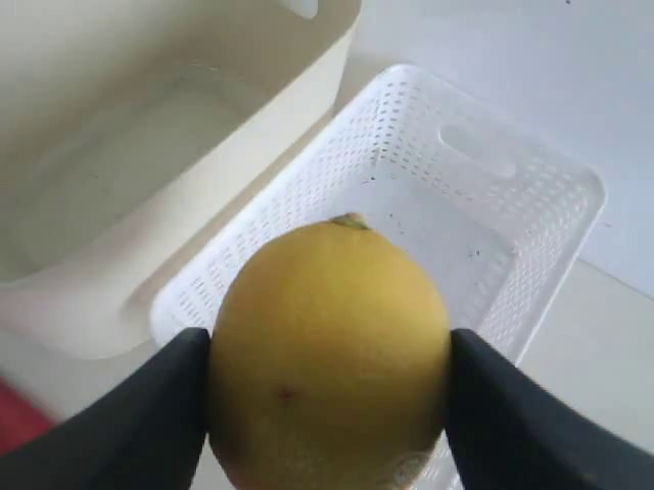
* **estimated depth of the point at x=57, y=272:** 0.175 m
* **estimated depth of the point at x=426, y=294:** 0.104 m
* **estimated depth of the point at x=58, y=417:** 0.277 m
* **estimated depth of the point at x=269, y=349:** 0.093 m
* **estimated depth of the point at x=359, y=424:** 0.090 m
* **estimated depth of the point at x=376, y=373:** 0.091 m
